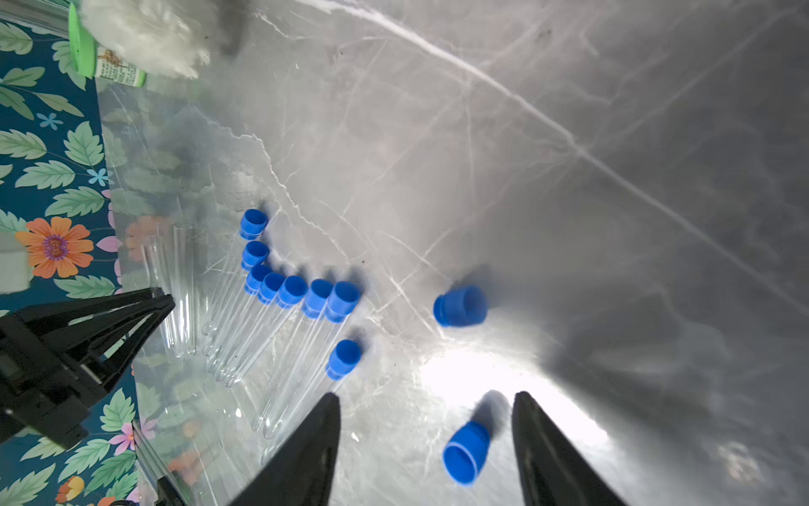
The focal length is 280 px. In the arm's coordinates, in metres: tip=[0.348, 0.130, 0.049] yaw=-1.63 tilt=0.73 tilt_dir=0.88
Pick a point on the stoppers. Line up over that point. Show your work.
Stoppers: pixel (293, 291)
Spot straight below the gripper: (468, 366)
Error right in the image ≈ -0.117 m
Error up in the image ≈ 0.018 m
Image right, in the arm's axes = (cos(yaw), sin(yaw)) = (cos(-1.63), sin(-1.63)) = (-0.059, -0.998)
Image up, in the arm's axes = (-sin(yaw), cos(yaw)) = (0.998, -0.059)
Move = error right × image right + error up × image up = -0.117 × (-0.059, -0.998) + 0.018 × (0.998, -0.059) = (0.025, 0.116) m
Target = tip + move = (0.348, 0.130) + (0.025, 0.116) = (0.373, 0.246) m
Length of the move = √(0.025² + 0.116²) = 0.119 m
Lined up already (within 0.02 m)? 0.119 ≥ 0.02, so no
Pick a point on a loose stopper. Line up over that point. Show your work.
Loose stopper: pixel (466, 451)
Spot straight below the gripper: (468, 366)
Error right in the image ≈ 0.008 m
Error up in the image ≈ -0.023 m
Image right, in the arm's axes = (cos(yaw), sin(yaw)) = (cos(-1.63), sin(-1.63)) = (-0.059, -0.998)
Image up, in the arm's axes = (-sin(yaw), cos(yaw)) = (0.998, -0.059)
Move = error right × image right + error up × image up = 0.008 × (-0.059, -0.998) + (-0.023) × (0.998, -0.059) = (-0.023, -0.007) m
Target = tip + move = (0.348, 0.130) + (-0.023, -0.007) = (0.325, 0.123) m
Length of the move = √((-0.023)² + (-0.007)²) = 0.024 m
Lined up already (within 0.02 m)? 0.024 ≥ 0.02, so no
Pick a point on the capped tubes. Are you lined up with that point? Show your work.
Capped tubes: pixel (261, 337)
Spot straight below the gripper: (468, 366)
Error right in the image ≈ -0.188 m
Error up in the image ≈ -0.029 m, after correcting for the viewing angle (in raw pixels, the point is above the landing spot)
Image right, in the arm's axes = (cos(yaw), sin(yaw)) = (cos(-1.63), sin(-1.63)) = (-0.059, -0.998)
Image up, in the arm's axes = (-sin(yaw), cos(yaw)) = (0.998, -0.059)
Move = error right × image right + error up × image up = -0.188 × (-0.059, -0.998) + (-0.029) × (0.998, -0.059) = (-0.018, 0.189) m
Target = tip + move = (0.348, 0.130) + (-0.018, 0.189) = (0.330, 0.319) m
Length of the move = √((-0.018)² + 0.189²) = 0.190 m
Lined up (within 0.02 m)? 0.190 ≥ 0.02, so no
